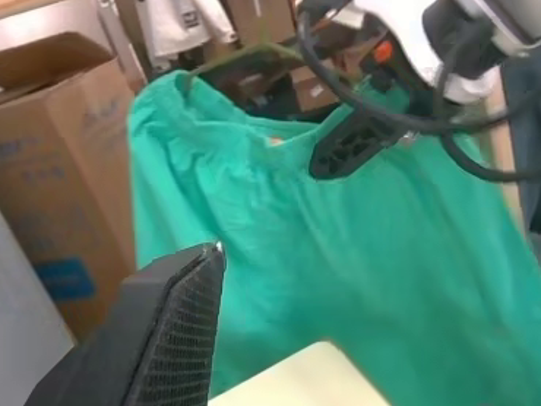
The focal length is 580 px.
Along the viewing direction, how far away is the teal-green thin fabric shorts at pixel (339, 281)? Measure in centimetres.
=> 45.9 cm
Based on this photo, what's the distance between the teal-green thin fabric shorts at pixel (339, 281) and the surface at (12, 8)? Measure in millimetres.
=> 290 mm
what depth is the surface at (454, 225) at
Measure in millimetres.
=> 400 mm
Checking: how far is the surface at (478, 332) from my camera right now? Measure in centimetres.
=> 43.3 cm
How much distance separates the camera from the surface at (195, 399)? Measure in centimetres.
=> 8.8 cm
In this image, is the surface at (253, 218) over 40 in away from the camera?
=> No
